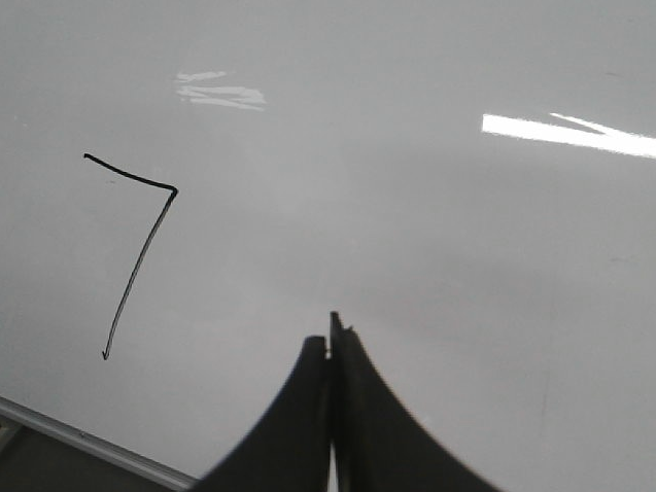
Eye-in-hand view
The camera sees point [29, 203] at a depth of 44.1 centimetres.
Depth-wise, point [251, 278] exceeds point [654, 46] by 10.9 centimetres.
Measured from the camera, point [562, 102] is 29.0 centimetres away.
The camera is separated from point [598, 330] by 30.4 centimetres.
